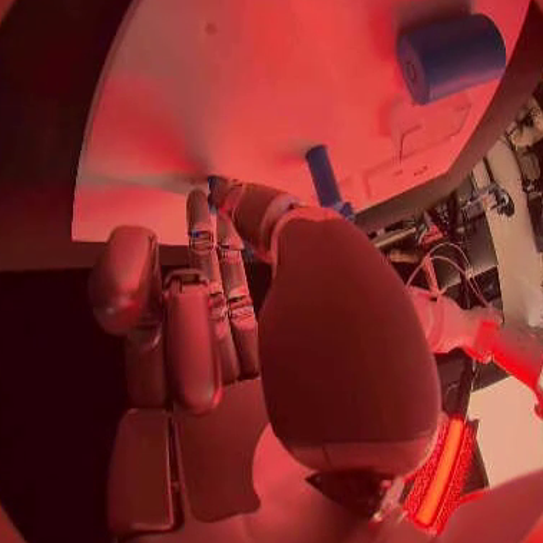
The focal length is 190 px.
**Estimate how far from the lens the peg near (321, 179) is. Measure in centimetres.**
12 centimetres

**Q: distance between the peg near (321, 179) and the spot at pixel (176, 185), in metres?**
0.10 metres

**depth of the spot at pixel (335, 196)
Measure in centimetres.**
12 centimetres

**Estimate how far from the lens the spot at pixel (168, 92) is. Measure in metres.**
0.07 metres

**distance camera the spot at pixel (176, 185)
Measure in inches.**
5 inches

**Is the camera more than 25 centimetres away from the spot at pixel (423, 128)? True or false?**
false

